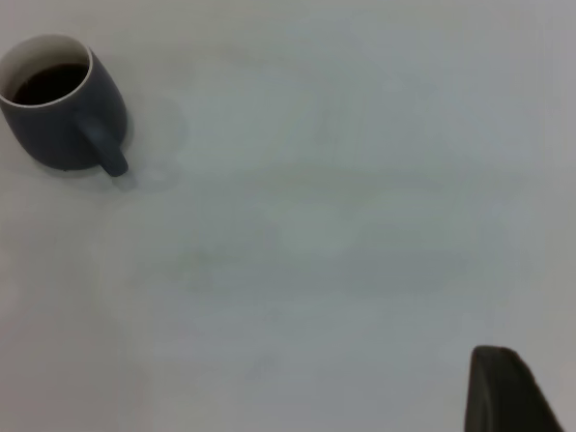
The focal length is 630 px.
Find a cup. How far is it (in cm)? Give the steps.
Position in the image: (60, 103)
Edge pixels: (27, 40), (95, 165)
Apparent size = sqrt((95 - 27)^2 + (165 - 40)^2) = 142 px
True size ≈ 11.7 cm
Depth = focal length * true size / apparent size = 630 * 11.7 / 142 = 51.9 cm
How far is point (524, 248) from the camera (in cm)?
52.0
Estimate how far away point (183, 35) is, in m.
0.636
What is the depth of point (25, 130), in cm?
51.7
